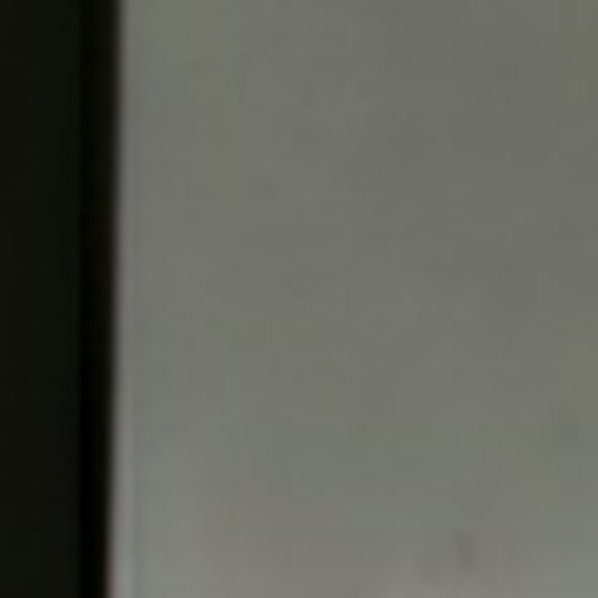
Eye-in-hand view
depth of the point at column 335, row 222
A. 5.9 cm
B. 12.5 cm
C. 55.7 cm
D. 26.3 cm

A.

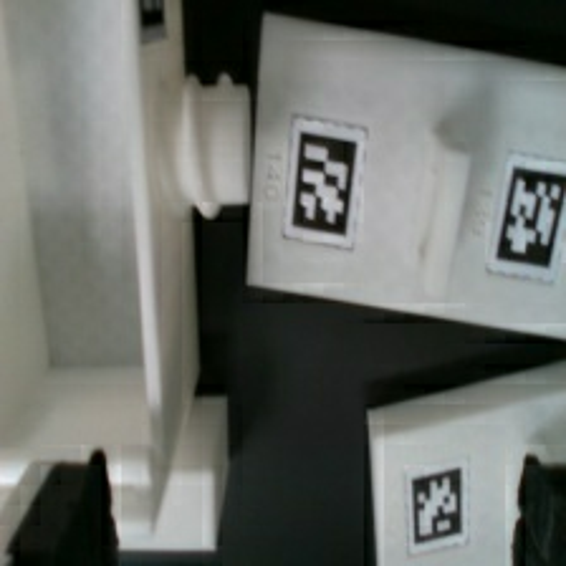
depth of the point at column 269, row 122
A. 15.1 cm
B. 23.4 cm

A.

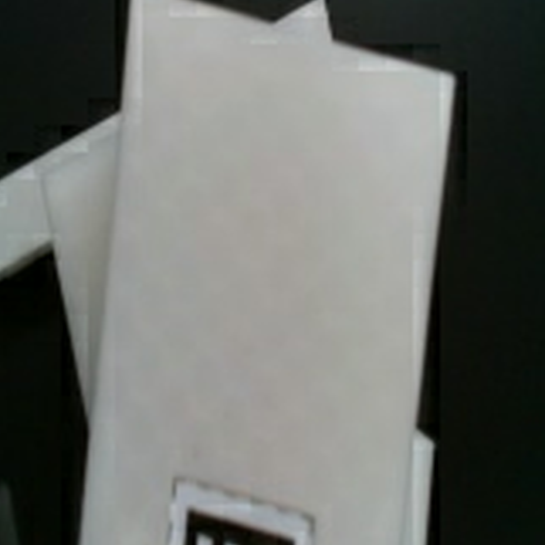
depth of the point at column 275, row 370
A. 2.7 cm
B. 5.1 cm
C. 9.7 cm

C.

